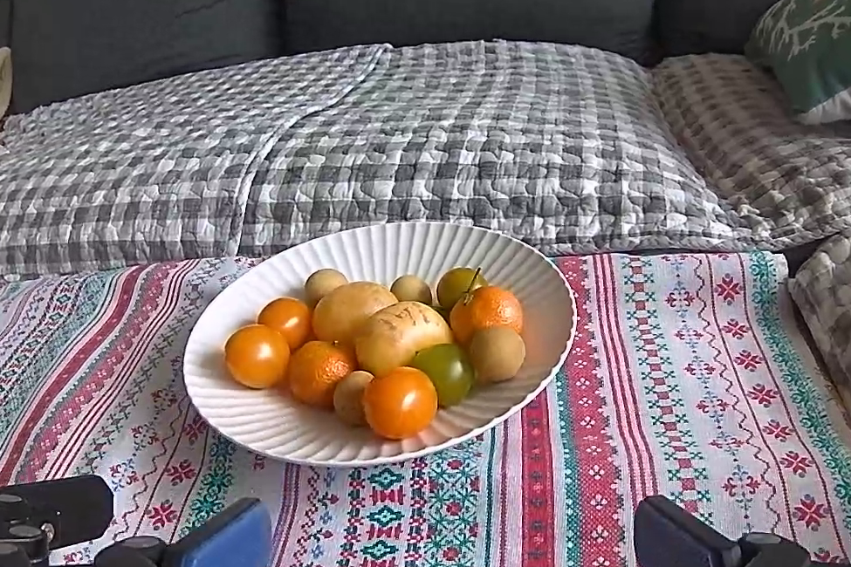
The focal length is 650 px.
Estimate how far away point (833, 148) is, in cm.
42.1
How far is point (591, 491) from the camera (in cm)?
28.1
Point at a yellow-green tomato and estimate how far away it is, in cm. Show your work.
Location: (445, 365)
Endpoints: (429, 347), (464, 397)
Apparent size = √((464 − 429)² + (397 − 347)²) = 61 px
Physical size ≈ 2.9 cm
Distance = focal length × physical size ÷ apparent size = 650 × 2.9 ÷ 61 = 30.9 cm
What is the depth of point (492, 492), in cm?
28.8
